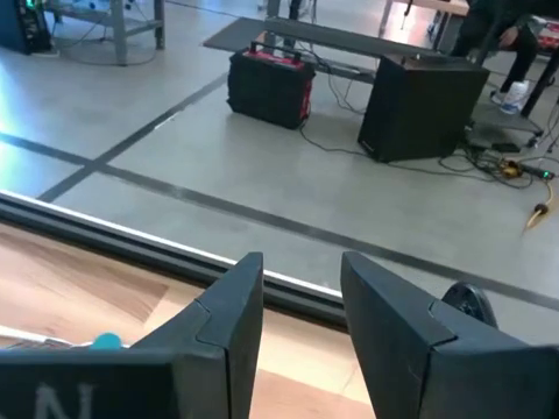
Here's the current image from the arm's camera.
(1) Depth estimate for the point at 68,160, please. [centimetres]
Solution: around 192.1 cm
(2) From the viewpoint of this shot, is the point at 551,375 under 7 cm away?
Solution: yes
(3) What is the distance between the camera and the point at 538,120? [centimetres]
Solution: around 292.5 cm
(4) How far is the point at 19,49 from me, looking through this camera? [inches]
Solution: around 114.1 in
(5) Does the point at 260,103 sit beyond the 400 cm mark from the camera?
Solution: no
